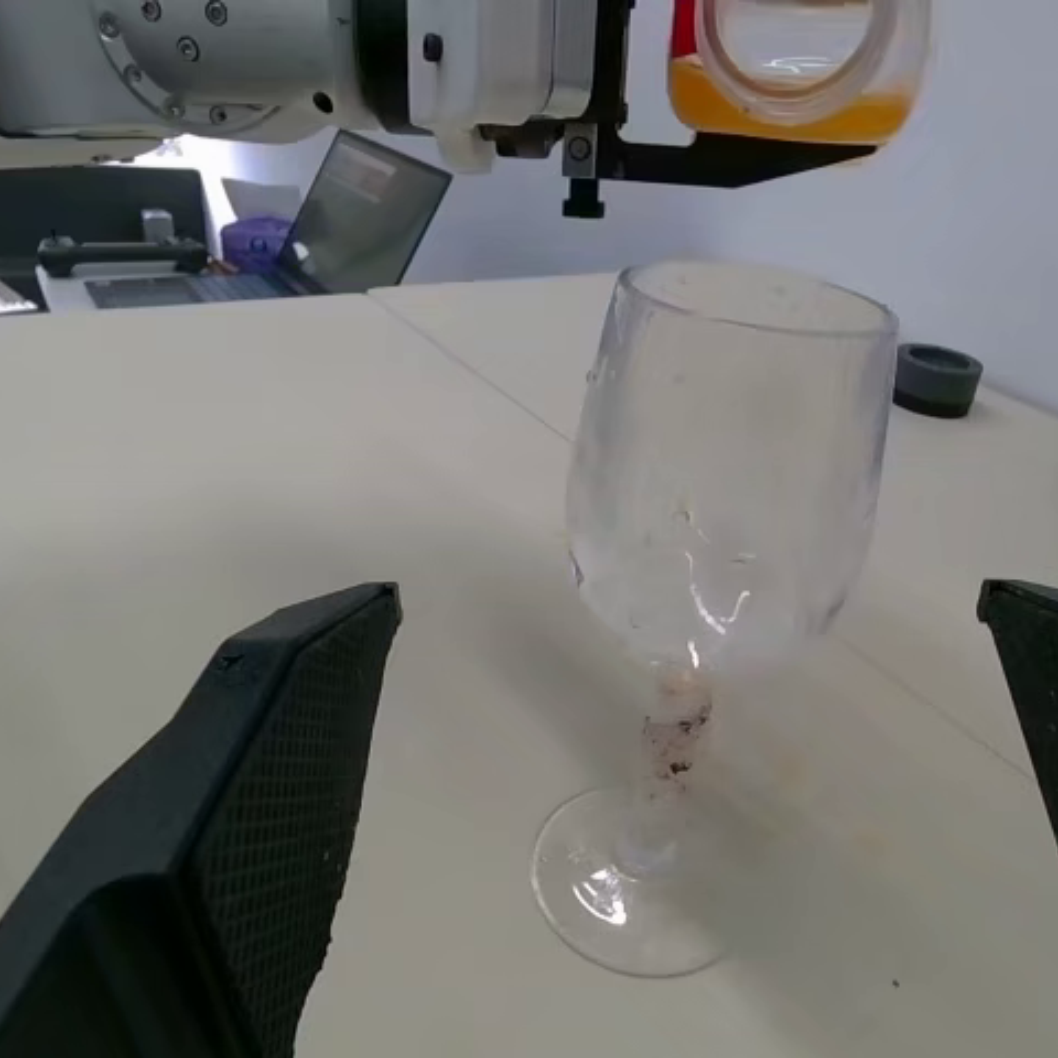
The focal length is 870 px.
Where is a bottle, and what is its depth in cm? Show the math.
Location: (807, 71)
Opposite edges: (671, 72), (922, 72)
Span in the image = 922 − 671 = 251 px
Real span ≈ 5.5 cm
Depth = focal length × real span / span in the image = 870 × 5.5 / 251 = 19.1 cm
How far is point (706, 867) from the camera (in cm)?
26.3
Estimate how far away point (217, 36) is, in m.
0.215
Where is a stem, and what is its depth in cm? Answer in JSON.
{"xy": [671, 737], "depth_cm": 22.4}
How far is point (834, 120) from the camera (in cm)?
19.8
